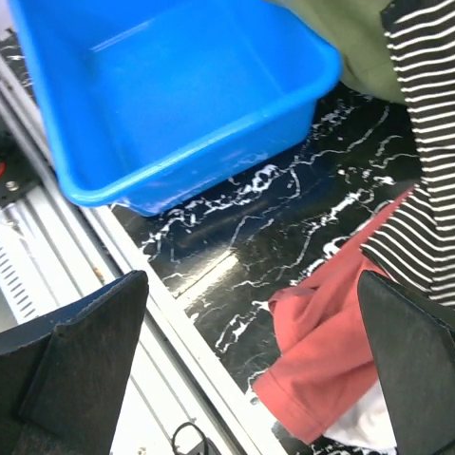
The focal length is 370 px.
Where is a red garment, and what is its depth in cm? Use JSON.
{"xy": [325, 369], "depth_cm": 33.3}
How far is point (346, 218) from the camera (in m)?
0.44
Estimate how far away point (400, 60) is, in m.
0.30
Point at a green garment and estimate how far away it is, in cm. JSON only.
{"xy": [349, 23], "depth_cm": 33.8}
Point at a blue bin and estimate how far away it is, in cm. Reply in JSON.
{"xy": [164, 96], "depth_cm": 54.6}
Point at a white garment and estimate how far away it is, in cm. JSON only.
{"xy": [365, 426], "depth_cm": 35.7}
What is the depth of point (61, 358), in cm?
8.4
